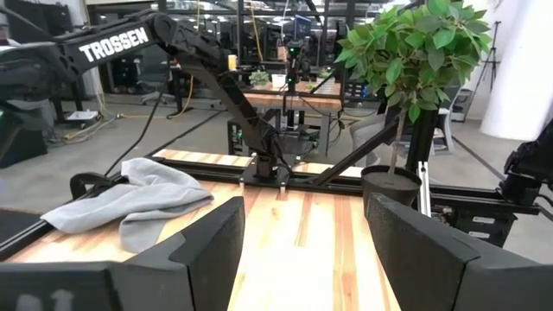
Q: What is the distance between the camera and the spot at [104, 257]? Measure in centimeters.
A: 48.1
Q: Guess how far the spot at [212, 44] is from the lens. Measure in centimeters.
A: 47.2
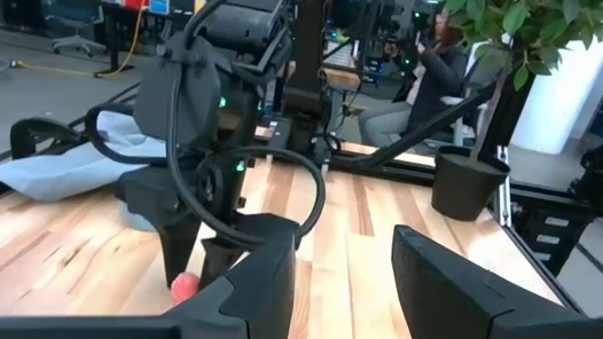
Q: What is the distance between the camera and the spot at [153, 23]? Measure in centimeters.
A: 458.4
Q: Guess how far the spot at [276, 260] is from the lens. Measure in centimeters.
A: 8.1
